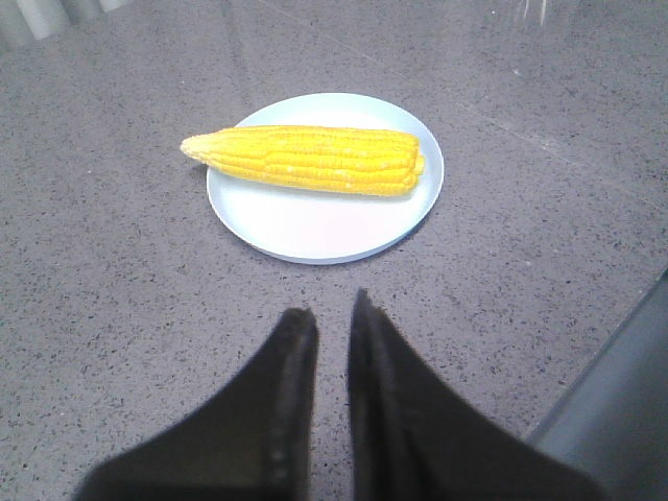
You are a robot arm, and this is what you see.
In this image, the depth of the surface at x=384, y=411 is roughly 0.079m.
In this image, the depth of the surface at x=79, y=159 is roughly 0.453m.
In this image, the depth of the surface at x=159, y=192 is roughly 0.419m.
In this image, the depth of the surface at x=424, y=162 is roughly 0.405m.
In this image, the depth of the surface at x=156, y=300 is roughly 0.351m.
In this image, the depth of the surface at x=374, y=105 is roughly 0.447m.
